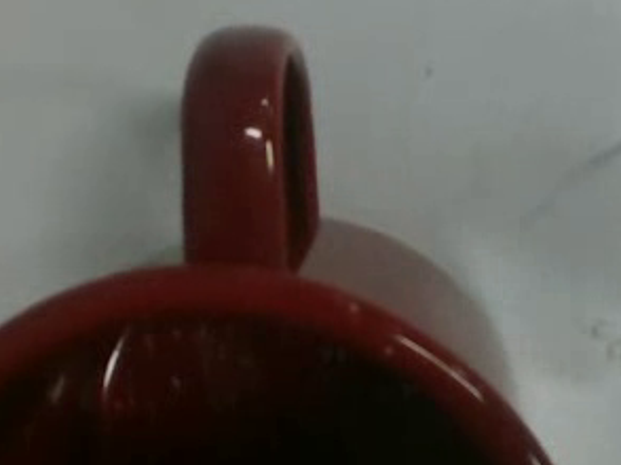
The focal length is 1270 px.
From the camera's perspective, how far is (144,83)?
247 millimetres

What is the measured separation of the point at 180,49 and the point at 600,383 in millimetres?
103

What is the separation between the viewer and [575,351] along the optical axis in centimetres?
24.6

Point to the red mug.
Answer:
(224, 428)

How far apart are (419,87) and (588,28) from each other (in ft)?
0.104

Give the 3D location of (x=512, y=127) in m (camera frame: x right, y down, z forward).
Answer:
(0.037, -0.019, 0.240)

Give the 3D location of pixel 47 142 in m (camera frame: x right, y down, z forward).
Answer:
(-0.052, -0.018, 0.251)

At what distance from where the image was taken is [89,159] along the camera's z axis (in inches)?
9.88

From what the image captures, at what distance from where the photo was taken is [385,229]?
0.246m

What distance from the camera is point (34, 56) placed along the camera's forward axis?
0.249 m

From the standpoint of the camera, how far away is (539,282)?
0.244 m

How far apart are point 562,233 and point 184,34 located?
81mm

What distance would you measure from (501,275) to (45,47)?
0.322 feet

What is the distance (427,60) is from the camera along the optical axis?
240mm

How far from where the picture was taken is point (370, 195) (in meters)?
0.245
